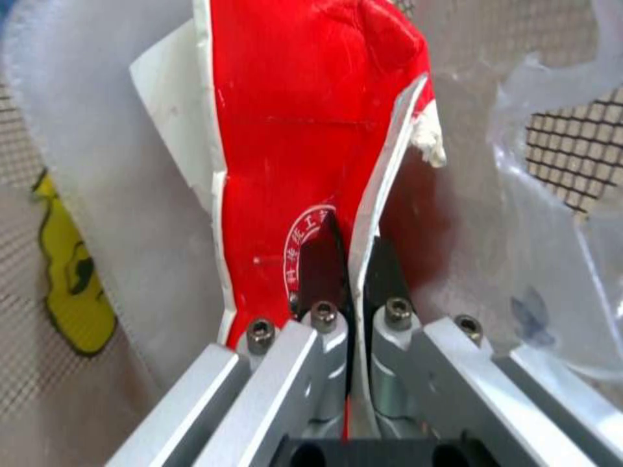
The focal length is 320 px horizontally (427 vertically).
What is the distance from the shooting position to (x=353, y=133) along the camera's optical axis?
131 millimetres

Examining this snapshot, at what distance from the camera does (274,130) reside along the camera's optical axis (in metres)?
0.132

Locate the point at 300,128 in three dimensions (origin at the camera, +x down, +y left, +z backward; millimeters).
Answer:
(-32, 5, -132)

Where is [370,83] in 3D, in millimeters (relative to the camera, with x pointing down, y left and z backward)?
(-44, -23, -126)

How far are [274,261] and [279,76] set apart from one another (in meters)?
0.059

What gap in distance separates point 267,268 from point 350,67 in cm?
7.2

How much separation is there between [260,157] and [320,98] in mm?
31

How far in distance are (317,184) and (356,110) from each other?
28 mm

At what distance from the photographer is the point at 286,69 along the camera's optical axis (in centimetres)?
12.5

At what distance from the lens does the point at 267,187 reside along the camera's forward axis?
0.452 feet

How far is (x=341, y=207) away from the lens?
13.5 centimetres

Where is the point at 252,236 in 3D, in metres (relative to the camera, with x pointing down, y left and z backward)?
(0.001, 0.027, -0.140)

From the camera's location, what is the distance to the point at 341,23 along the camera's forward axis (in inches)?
4.79

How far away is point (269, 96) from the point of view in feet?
0.421

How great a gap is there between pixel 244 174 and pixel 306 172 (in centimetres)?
2.7

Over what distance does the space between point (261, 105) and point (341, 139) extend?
0.035 m

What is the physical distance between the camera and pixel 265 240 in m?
0.140

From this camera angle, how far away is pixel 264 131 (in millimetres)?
132
